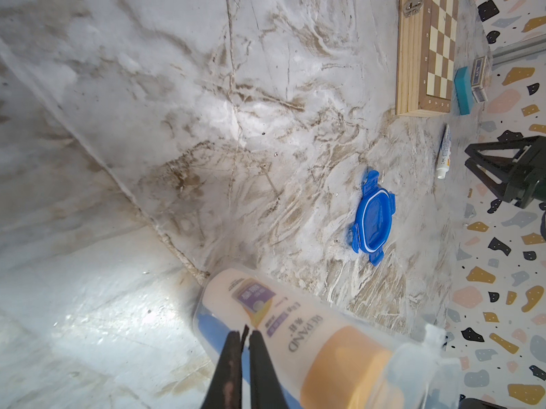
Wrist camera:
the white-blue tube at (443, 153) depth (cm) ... 48
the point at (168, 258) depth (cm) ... 15
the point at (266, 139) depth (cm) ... 20
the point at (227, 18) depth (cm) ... 17
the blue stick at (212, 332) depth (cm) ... 14
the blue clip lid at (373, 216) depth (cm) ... 34
